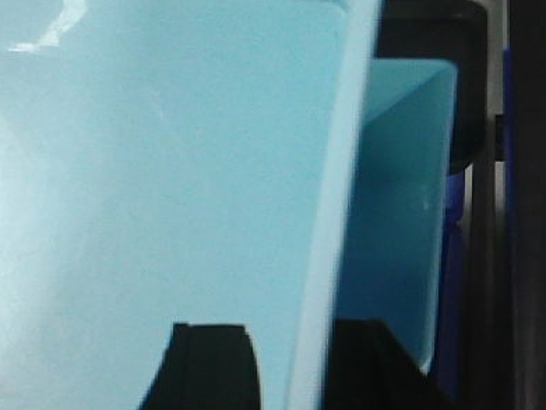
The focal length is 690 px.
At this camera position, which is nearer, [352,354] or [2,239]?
[352,354]

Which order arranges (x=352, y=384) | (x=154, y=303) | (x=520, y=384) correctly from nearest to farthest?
(x=352, y=384)
(x=154, y=303)
(x=520, y=384)

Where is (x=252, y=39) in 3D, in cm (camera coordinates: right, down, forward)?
(-0.6, -5.1, 21.0)

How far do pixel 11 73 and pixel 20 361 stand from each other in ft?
0.27

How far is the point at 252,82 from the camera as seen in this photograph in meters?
0.21

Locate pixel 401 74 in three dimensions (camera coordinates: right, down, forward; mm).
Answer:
(93, -94, 497)

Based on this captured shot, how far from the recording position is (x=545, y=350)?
1.195ft

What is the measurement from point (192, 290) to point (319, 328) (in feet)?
0.35

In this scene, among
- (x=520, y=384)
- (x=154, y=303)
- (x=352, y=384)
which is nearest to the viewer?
(x=352, y=384)

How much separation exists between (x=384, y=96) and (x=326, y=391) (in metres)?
0.44

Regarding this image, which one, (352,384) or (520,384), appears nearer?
(352,384)

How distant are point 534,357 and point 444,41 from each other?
0.36m

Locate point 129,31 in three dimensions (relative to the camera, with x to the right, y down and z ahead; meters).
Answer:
(-0.044, -0.053, 0.209)

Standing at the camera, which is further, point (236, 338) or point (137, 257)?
point (137, 257)

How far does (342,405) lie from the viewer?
0.292 ft

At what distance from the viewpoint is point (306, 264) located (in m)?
0.19

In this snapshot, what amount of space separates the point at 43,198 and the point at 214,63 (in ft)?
0.21

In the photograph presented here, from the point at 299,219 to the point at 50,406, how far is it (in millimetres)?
82

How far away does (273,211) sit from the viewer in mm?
200

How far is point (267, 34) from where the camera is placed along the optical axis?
0.21 meters

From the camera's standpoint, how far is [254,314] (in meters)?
0.19

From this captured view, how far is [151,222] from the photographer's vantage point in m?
0.20

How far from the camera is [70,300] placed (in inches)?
7.58
